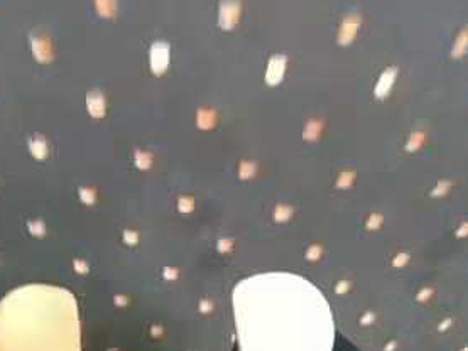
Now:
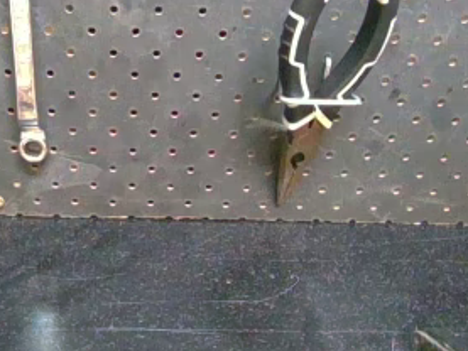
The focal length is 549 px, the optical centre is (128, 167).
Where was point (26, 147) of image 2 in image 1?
out of view
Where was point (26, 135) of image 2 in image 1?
out of view
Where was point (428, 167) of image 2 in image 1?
out of view
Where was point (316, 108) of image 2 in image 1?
out of view
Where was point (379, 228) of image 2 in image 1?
out of view
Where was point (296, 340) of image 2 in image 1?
out of view
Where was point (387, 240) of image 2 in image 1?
out of view
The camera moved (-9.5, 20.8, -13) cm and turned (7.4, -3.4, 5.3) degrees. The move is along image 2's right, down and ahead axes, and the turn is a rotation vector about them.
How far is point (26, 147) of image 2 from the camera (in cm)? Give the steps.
Match in image 1: out of view, so can't triangulate
Depth by eye ≈ 35.9 cm
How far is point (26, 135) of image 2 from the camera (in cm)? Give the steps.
Match in image 1: out of view, so can't triangulate
Depth by eye ≈ 35.3 cm
